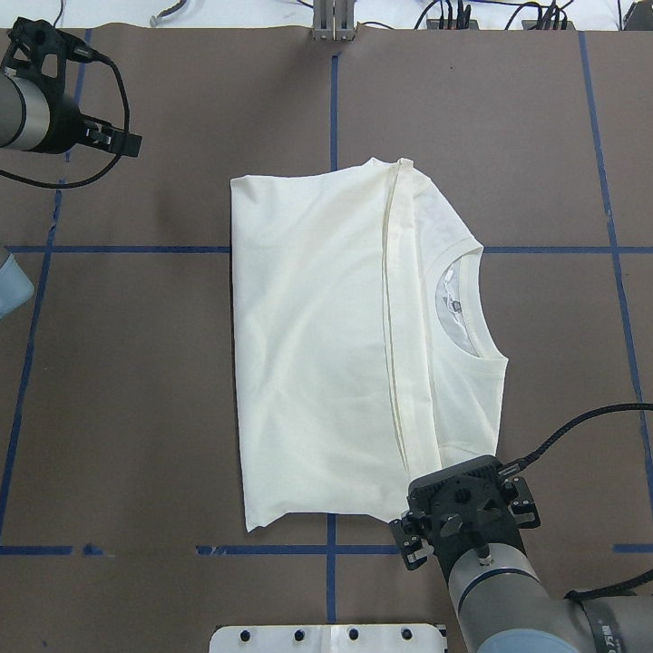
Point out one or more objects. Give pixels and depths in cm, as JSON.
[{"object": "cream long-sleeve cat shirt", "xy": [370, 370], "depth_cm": 82.6}, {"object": "grey metal clamp bracket", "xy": [333, 20], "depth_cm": 99.1}, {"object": "black cables bundle", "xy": [550, 15], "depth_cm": 112.4}]
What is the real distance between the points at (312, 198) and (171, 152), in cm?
23.5
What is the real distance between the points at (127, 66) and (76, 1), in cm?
31.8
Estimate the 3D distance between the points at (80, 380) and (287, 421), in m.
0.280
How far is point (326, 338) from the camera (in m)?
0.844
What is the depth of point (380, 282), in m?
0.877
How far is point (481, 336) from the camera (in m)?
0.853
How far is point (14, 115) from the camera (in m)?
0.621
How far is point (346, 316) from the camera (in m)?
0.853
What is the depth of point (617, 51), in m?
1.027
